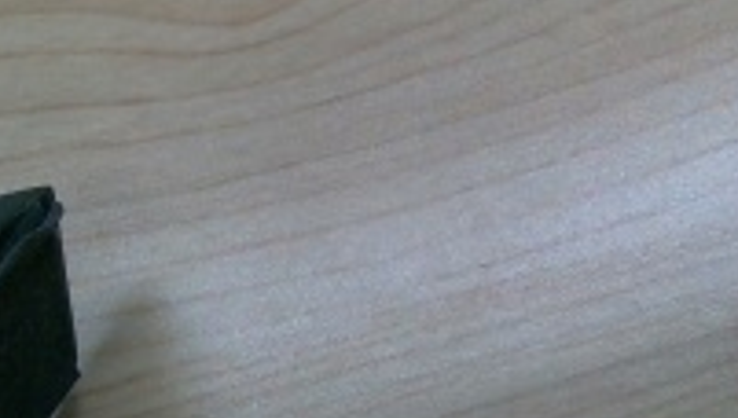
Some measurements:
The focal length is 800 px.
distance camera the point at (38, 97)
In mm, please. I'd say 119mm.
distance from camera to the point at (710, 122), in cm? 11.0cm from the camera.
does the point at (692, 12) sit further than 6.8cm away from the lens yes
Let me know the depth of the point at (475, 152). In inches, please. 4.3in, roughly.
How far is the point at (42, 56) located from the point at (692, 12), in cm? It's about 9.8cm.
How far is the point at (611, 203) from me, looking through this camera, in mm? The camera is 106mm from the point at (611, 203).
